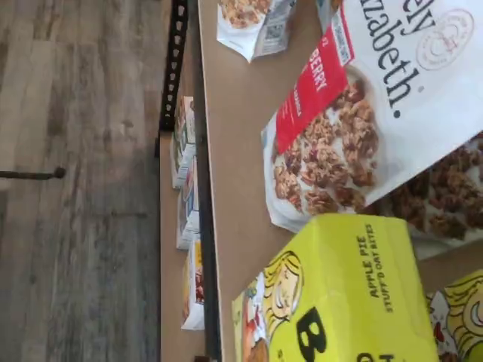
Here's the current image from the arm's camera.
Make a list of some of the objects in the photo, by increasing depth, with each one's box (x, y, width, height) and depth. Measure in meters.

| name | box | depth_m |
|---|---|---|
| yellow cereal box | [232, 214, 206, 148] | 0.197 |
| white granola bag | [262, 0, 221, 232] | 0.266 |
| yellow cereal box | [427, 270, 56, 92] | 0.287 |
| white granola bag | [217, 0, 80, 62] | 0.438 |
| small white box | [182, 238, 23, 92] | 0.814 |
| small white box | [177, 156, 23, 94] | 0.918 |
| small white box | [171, 97, 24, 91] | 0.980 |

